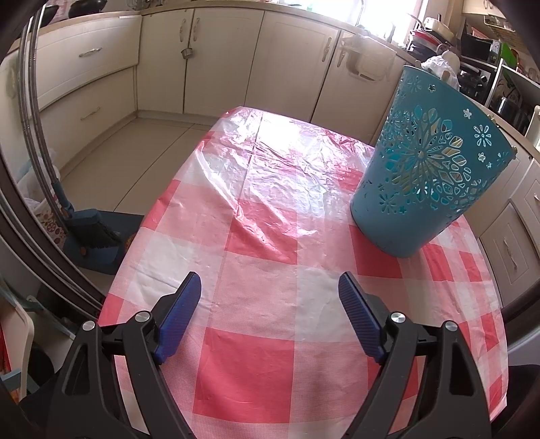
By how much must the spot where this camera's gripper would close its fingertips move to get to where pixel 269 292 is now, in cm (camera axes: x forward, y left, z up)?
(0.3, -0.1, -1.4)

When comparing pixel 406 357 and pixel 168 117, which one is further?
pixel 168 117

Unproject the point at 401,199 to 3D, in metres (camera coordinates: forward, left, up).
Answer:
(0.146, -0.109, 0.017)

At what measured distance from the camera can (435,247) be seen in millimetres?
207

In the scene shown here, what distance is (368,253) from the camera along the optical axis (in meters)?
0.18

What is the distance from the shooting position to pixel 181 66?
837 millimetres

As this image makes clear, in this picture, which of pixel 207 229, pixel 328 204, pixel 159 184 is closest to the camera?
pixel 207 229

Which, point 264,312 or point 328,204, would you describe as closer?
point 264,312

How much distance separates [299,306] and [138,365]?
108mm

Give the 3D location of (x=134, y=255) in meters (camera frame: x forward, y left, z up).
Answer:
(0.122, 0.093, -0.025)

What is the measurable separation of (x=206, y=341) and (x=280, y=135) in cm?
26.9

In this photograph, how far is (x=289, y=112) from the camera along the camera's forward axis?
1.01m

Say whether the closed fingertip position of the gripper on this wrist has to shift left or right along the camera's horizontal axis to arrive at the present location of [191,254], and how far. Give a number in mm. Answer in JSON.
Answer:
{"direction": "left", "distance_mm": 53}

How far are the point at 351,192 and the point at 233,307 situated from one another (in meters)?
0.19

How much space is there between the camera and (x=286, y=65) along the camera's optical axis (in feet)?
2.67

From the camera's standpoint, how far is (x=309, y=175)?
0.23 metres

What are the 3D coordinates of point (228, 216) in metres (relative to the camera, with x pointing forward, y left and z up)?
(0.167, 0.032, 0.002)

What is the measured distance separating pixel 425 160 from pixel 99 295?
58.4cm

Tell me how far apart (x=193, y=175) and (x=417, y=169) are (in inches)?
7.65

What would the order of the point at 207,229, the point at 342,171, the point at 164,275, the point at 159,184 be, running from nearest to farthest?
the point at 164,275 < the point at 207,229 < the point at 342,171 < the point at 159,184

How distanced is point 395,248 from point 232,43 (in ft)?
3.62

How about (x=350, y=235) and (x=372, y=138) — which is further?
(x=372, y=138)

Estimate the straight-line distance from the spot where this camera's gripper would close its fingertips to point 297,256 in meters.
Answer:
0.04

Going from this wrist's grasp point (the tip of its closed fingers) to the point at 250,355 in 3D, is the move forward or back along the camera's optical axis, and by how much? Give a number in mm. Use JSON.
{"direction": "back", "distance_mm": 29}

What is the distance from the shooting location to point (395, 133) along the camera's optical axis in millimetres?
137

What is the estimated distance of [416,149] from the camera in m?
0.12

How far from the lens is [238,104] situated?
100.9 centimetres
